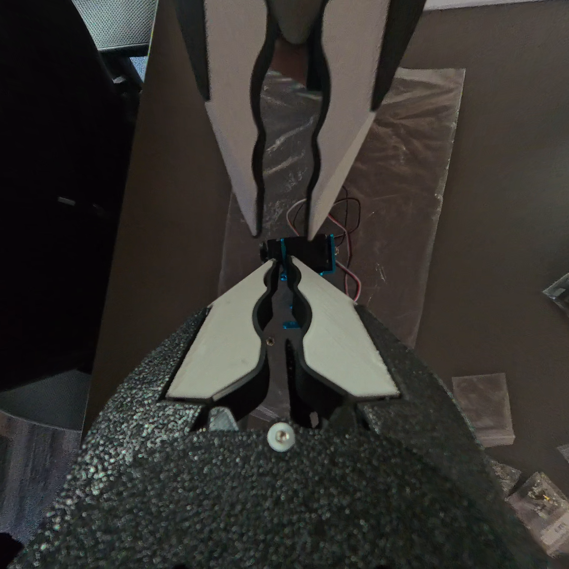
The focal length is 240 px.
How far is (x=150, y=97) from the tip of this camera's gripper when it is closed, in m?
0.209

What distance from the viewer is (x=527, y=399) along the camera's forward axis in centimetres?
19.1

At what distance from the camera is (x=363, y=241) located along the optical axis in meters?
0.202

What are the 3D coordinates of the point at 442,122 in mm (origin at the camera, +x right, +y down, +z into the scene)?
(127, -130, 191)

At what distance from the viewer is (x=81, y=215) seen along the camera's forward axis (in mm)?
243

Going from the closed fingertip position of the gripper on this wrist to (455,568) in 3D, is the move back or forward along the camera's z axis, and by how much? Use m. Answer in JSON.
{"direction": "back", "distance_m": 0.116}

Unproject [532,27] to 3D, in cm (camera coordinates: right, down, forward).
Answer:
(18.7, -19.4, 18.0)

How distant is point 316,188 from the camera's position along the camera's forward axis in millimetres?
116

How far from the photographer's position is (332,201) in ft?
0.411

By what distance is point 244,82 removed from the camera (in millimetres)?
100

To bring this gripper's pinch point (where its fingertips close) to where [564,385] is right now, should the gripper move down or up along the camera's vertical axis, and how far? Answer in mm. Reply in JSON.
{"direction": "down", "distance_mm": 95}

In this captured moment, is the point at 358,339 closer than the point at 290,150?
Yes

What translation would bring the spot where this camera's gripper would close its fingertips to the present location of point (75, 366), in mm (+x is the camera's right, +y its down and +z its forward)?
(-262, 119, 148)

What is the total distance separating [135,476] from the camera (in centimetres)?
4.6

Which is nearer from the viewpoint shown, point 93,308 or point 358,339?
point 358,339

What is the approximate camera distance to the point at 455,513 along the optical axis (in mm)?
41

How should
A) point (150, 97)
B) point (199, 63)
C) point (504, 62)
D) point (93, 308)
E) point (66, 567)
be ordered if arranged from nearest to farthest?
point (66, 567), point (199, 63), point (504, 62), point (150, 97), point (93, 308)

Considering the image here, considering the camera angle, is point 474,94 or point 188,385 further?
point 474,94

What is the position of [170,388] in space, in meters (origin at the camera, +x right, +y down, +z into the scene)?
(-0.031, 0.028, 0.065)

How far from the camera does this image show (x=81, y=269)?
0.868 ft

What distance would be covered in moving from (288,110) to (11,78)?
207 mm

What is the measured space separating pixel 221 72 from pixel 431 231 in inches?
7.11

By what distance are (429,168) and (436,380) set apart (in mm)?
190

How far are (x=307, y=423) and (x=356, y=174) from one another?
22.1 centimetres

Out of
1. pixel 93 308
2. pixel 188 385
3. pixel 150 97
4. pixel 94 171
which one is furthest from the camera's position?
pixel 93 308

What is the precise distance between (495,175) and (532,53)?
9.2 centimetres

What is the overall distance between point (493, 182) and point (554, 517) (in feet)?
0.880
